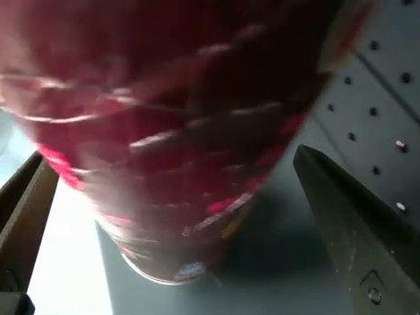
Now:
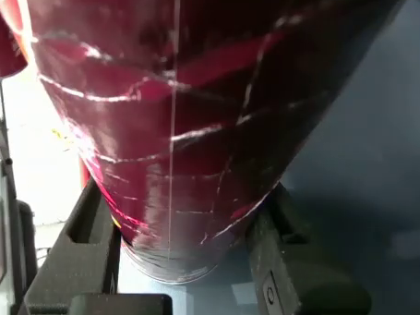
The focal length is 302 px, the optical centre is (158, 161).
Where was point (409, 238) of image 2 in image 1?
out of view
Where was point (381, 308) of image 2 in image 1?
out of view
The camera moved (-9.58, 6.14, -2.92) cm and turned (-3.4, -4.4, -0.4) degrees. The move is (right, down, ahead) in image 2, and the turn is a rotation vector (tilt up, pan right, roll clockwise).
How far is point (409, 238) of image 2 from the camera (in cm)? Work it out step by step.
Same point in image 1: out of view, so can't triangulate
Estimated depth ≈ 17.5 cm
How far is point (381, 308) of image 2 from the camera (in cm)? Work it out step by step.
Same point in image 1: out of view, so can't triangulate
Estimated depth ≈ 16.2 cm
